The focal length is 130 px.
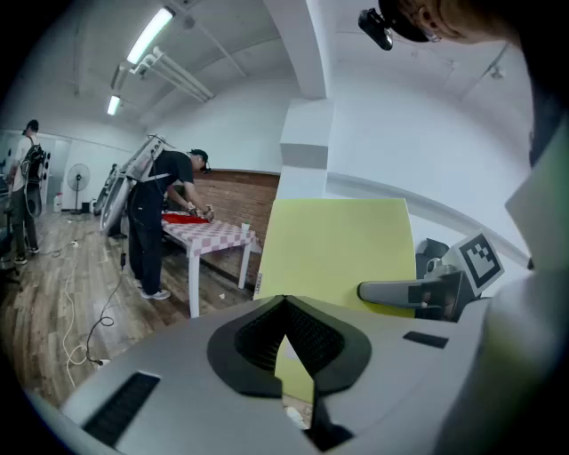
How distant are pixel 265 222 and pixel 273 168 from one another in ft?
1.936

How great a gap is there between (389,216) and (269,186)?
1.402 metres

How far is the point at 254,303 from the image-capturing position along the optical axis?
0.300 feet

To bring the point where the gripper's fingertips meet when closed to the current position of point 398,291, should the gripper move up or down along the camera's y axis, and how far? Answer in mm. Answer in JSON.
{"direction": "down", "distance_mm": 21}

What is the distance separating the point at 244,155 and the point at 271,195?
564 mm

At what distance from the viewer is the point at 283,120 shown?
4.087ft

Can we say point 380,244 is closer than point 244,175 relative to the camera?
Yes

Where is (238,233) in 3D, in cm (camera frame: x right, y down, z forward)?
(-43.2, 4.8, 124.3)

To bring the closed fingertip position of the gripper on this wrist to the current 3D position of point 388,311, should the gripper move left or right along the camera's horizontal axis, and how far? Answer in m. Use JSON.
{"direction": "right", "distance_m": 0.122}

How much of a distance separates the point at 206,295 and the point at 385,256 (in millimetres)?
1634

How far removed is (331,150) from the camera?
1.053m

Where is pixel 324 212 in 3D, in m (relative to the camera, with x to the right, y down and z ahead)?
(0.068, -0.026, 0.221)

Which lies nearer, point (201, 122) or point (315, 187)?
point (315, 187)

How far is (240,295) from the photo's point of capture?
1.431 meters

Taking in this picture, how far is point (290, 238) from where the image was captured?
0.222 metres

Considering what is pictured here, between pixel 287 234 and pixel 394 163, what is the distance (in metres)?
1.277

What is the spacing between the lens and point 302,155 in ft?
3.472

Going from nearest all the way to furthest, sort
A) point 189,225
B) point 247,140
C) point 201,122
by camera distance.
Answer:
point 189,225 < point 247,140 < point 201,122

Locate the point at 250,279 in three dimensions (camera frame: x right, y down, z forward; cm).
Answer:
(-42.2, 64.3, 159.5)

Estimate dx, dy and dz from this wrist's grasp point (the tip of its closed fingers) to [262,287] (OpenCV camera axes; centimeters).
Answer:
(-4.0, 3.7, 8.3)

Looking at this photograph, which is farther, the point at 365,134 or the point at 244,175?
the point at 244,175

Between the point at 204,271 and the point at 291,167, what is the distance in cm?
175.2

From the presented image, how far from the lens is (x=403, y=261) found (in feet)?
0.488

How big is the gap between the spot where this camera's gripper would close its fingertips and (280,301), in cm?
1.7

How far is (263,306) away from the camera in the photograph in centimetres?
8.8

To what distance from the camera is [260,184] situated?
150.3cm

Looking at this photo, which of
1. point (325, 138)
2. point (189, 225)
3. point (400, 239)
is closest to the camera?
point (400, 239)
